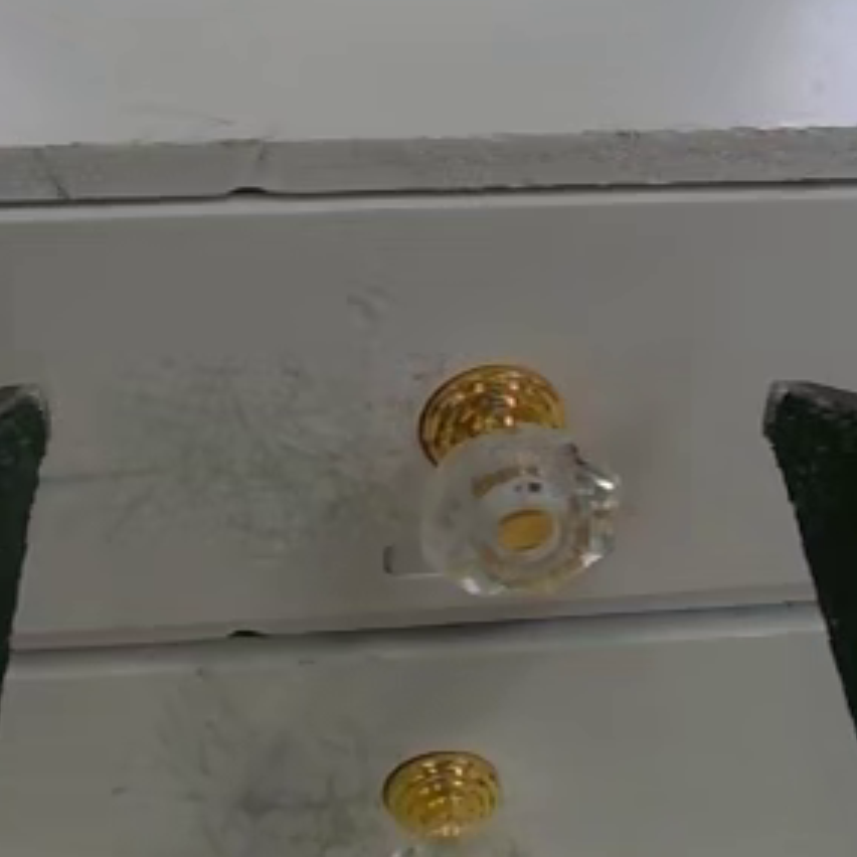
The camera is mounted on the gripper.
- width of the top drawer knob at (523, 511): 18 mm
